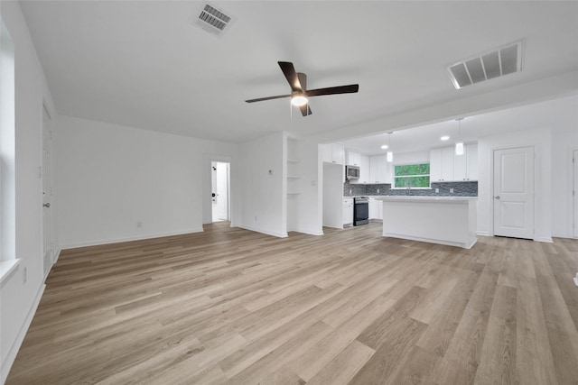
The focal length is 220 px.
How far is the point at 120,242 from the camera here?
446 cm

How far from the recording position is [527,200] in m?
4.82

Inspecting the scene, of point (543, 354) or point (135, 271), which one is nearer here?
point (543, 354)

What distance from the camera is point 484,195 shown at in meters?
5.32

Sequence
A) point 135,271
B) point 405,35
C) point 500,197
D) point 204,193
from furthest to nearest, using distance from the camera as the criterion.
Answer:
1. point 204,193
2. point 500,197
3. point 135,271
4. point 405,35

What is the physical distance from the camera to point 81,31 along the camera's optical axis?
1.85 meters

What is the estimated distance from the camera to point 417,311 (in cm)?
191

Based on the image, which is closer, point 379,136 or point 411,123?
point 411,123

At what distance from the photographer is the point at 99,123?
14.1 ft

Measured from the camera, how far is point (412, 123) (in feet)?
11.9

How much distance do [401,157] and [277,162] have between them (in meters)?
4.86

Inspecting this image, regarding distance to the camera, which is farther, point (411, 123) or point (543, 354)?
point (411, 123)

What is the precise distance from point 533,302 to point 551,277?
42.9 inches

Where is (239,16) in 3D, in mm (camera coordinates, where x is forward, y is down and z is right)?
(1697, -1387, -388)

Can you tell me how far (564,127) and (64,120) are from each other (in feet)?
33.0

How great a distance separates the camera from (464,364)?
133cm

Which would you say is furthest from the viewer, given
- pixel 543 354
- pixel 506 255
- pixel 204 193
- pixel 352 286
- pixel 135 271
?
pixel 204 193

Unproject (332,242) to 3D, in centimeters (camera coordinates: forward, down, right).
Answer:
(451, 104, 92)

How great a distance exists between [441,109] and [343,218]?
3621 millimetres

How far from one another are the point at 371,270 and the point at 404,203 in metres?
2.60

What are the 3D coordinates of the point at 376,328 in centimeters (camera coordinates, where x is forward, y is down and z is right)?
(168, 106, 68)

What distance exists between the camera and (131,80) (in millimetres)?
2688

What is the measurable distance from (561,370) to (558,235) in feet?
19.5
